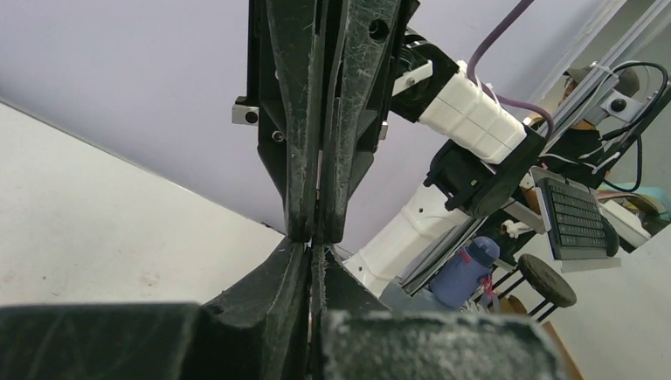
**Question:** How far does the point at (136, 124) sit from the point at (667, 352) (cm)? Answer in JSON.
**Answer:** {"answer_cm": 273.7}

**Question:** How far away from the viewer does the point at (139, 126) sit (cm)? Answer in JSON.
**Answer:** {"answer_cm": 76.9}

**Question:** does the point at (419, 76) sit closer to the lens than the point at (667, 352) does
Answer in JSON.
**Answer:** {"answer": true}

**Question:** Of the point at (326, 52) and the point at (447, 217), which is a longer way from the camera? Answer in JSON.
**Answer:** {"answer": "point at (447, 217)"}

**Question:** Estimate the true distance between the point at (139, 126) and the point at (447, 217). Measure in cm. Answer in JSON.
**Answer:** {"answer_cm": 63.7}

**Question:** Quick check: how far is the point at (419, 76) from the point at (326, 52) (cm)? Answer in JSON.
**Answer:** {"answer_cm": 16.7}

